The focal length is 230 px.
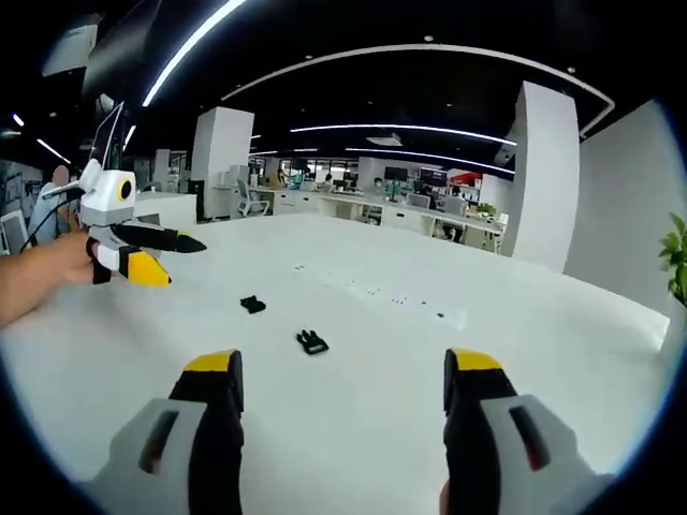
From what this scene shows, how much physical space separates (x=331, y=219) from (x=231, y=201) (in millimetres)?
3430

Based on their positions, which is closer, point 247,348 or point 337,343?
point 247,348

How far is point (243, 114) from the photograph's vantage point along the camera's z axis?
3.93 m

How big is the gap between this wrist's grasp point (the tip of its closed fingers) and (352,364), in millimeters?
58

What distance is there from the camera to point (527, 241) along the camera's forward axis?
169.1cm

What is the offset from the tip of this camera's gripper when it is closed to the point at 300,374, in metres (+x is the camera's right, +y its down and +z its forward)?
(-0.044, 0.037, 0.028)

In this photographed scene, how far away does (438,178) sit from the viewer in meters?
4.24

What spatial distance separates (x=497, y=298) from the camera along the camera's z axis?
1.025 ft

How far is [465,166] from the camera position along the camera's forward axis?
439.4 centimetres

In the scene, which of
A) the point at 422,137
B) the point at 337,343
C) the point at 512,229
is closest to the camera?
the point at 337,343

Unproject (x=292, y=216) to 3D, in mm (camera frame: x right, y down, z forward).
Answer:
(-203, -163, 900)

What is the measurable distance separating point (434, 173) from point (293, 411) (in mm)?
4959

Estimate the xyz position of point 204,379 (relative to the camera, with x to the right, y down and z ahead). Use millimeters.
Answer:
(-56, 50, 70)

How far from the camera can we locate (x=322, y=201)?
2.62m

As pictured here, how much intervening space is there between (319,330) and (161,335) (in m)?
0.16

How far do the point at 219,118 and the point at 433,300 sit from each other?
5109 mm

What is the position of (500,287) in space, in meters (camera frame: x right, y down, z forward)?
(0.314, 0.061, 0.365)

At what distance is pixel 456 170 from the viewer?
4.51 m

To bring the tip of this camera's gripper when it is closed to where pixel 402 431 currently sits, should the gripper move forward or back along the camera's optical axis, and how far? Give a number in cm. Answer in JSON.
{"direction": "back", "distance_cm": 1.8}

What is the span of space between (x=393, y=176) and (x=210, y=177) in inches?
155.74

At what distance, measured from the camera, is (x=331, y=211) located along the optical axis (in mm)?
2845

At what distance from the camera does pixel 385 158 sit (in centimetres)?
493.7

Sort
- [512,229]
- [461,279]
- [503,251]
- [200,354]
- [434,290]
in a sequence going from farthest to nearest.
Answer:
[503,251]
[512,229]
[461,279]
[434,290]
[200,354]

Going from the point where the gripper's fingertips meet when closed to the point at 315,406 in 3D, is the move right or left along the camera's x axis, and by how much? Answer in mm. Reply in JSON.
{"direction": "left", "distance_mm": 30}

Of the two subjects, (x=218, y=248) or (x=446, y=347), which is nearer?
(x=446, y=347)

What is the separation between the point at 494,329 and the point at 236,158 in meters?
5.15

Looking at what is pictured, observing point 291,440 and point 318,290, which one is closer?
point 291,440
